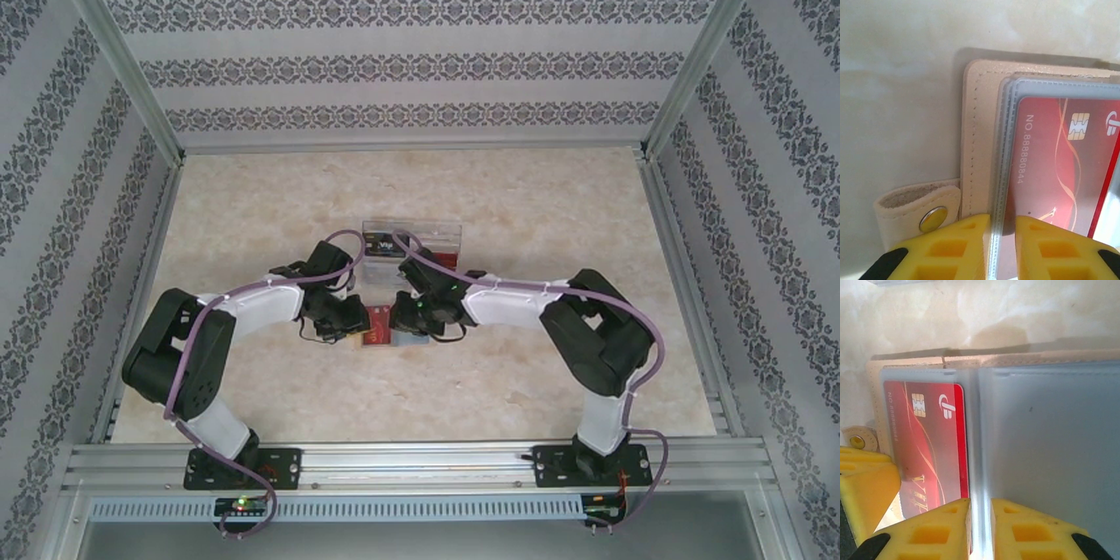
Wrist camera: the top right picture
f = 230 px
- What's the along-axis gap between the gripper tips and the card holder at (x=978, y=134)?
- Around 0.6 centimeters forward.
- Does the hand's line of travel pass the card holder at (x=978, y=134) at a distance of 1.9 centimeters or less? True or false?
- False
